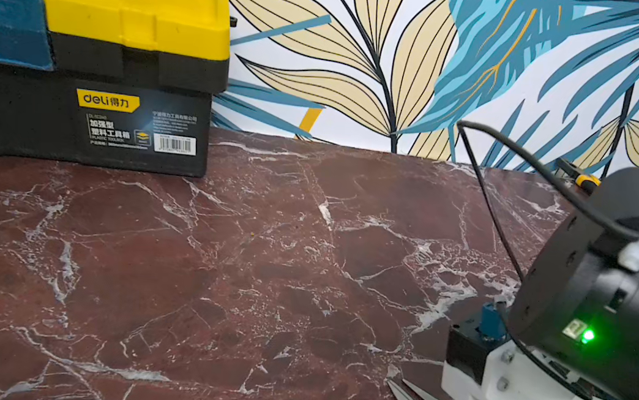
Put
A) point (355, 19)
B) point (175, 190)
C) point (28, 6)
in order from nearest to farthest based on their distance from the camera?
point (28, 6)
point (175, 190)
point (355, 19)

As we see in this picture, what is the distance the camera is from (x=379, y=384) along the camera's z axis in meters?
0.31

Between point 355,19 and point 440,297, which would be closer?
point 440,297

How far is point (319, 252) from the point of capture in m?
0.42

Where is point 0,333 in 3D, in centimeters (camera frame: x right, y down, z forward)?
(-22.4, 8.8, 27.6)

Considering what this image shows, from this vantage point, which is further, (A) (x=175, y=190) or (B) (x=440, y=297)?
(A) (x=175, y=190)

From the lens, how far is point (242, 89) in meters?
0.59

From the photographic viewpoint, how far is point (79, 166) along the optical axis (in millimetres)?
440

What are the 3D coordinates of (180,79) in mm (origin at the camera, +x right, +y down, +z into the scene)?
(-128, -100, 396)

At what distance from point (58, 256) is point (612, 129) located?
847 millimetres

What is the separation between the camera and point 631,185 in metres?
0.14

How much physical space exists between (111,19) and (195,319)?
24.1 centimetres

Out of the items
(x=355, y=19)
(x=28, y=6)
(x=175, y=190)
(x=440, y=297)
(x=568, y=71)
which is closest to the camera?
(x=28, y=6)

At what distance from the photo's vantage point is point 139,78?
399 millimetres

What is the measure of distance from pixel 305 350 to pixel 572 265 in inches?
8.99

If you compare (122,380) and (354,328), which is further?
(354,328)

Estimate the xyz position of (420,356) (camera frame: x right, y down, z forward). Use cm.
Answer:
(8.9, 12.9, 34.8)

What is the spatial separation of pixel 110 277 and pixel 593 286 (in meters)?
0.33

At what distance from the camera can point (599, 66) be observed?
677 mm

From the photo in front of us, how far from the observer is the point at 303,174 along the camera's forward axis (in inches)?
21.00

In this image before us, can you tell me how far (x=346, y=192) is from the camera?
0.53 meters

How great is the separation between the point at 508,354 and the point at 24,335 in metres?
0.32

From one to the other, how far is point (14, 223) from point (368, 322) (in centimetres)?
32.4
